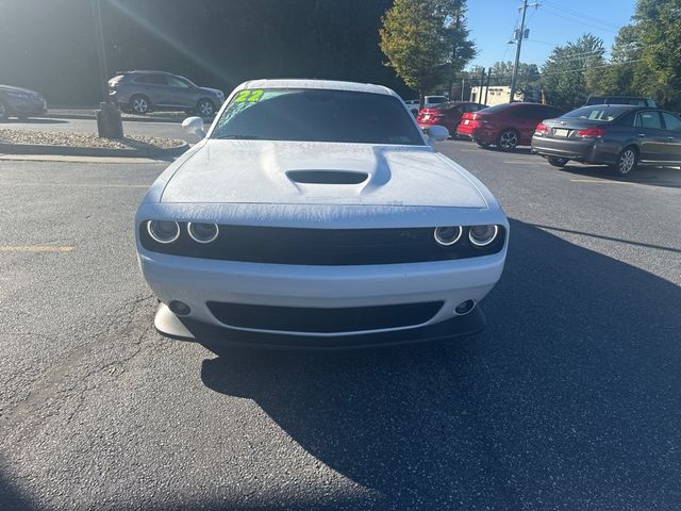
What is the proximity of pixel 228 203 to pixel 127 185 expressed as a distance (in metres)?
5.60

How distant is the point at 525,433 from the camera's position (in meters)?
2.23

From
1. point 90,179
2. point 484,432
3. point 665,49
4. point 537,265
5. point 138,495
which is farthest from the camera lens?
point 665,49

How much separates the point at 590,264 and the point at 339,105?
2.83 m

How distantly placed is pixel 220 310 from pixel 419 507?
4.00 feet

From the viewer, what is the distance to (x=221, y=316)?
227cm

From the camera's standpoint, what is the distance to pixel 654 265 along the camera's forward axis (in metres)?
4.56

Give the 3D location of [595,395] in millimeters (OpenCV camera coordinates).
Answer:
(1394, 765, 2535)

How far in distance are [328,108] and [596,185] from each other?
23.6 ft

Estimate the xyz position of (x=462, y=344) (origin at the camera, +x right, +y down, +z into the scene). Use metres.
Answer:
(0.78, 0.57, 2.98)

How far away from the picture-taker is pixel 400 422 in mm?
2289

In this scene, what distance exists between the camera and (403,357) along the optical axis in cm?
281

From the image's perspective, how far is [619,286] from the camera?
3.98 meters

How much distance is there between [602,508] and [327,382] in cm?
136

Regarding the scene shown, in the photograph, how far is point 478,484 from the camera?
1.94 meters

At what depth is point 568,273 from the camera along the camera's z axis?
4246 millimetres

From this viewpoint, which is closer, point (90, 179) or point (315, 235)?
point (315, 235)

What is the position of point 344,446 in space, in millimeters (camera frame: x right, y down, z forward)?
(17, 877, 2129)

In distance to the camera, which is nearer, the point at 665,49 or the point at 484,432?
the point at 484,432

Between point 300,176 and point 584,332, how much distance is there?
2235 millimetres

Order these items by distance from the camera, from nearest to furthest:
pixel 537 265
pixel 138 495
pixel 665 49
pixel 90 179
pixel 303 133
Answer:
pixel 138 495 < pixel 303 133 < pixel 537 265 < pixel 90 179 < pixel 665 49

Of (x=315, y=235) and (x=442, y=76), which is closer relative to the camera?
(x=315, y=235)

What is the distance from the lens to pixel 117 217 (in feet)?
17.5
